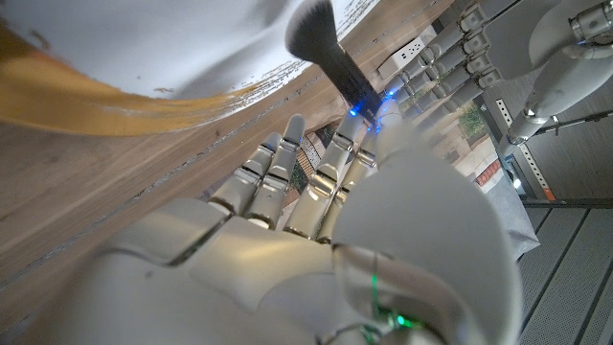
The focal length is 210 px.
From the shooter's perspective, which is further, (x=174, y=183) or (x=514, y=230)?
(x=514, y=230)

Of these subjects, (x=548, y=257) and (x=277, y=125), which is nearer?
(x=277, y=125)

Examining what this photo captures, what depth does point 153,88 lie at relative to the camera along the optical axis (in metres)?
0.120

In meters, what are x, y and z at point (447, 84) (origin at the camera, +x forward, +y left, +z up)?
(0.262, -0.169, 0.108)

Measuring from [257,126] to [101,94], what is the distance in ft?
0.799

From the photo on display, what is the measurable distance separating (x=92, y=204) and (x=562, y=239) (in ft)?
7.842

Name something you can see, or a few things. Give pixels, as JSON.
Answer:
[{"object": "makeup brush", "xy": [321, 43]}]

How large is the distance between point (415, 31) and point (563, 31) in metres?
0.452

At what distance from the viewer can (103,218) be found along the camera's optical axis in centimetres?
24.8

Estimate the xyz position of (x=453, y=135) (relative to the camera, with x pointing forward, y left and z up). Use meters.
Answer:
(0.754, -0.507, 0.145)

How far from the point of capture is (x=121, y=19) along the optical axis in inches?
3.16

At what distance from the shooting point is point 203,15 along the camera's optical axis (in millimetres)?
101

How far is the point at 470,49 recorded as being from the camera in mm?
226

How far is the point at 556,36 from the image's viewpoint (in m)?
0.188

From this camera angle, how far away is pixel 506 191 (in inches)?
31.83

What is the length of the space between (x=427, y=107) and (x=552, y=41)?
0.117m

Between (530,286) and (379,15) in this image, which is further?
(530,286)

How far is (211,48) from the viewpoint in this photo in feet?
0.401
